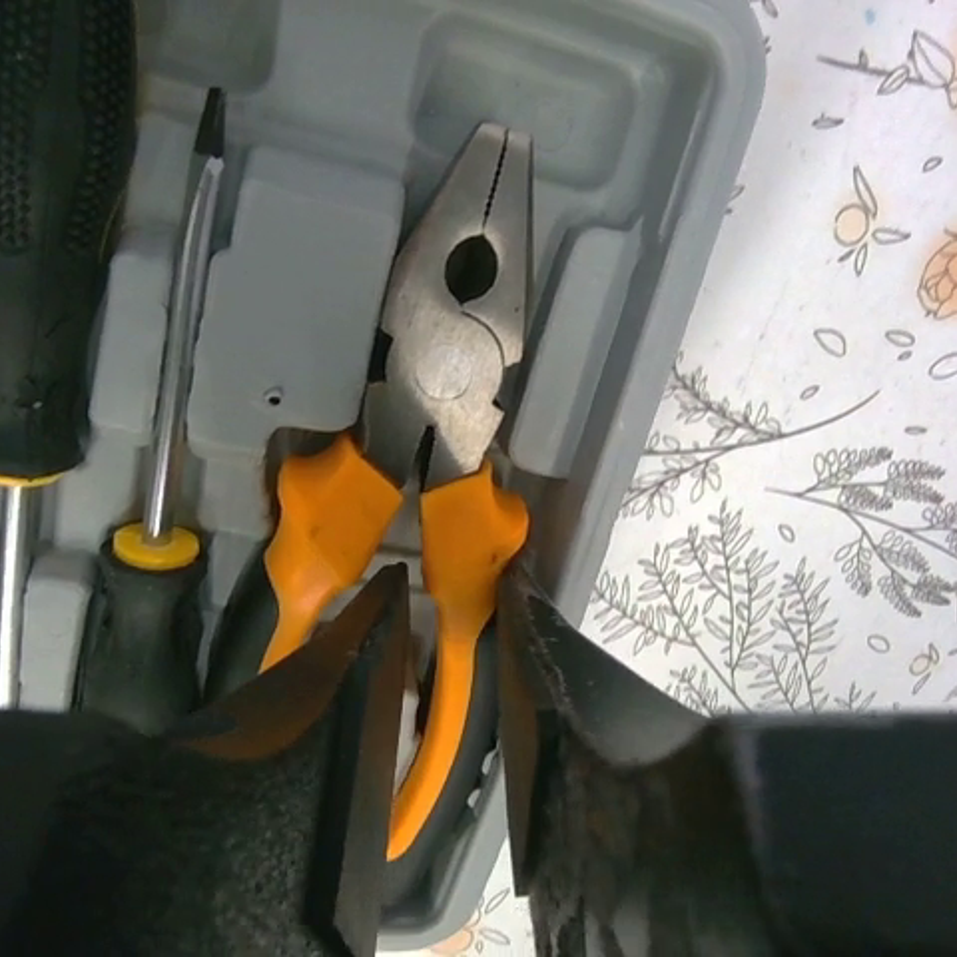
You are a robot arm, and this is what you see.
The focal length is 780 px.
If the orange-and-black pliers at [453, 318] stays put and the black-and-yellow screwdriver at [28, 78] is nudged sideways toward it, is the black-and-yellow screwdriver at [28, 78] nudged left or right?
right
Which sits closer to the frame's left border: the orange-and-black pliers at [453, 318] or the black-and-yellow screwdriver at [28, 78]?
the black-and-yellow screwdriver
If paint floods the photo upward from the bottom, does the orange-and-black pliers at [453, 318] stay clear of it longer than the black-and-yellow screwdriver at [28, 78]?
no
Suppose the picture is drawn on a screen starting at its top row. Which shows up first, the black-and-yellow screwdriver at [28, 78] or the orange-and-black pliers at [453, 318]?
the black-and-yellow screwdriver
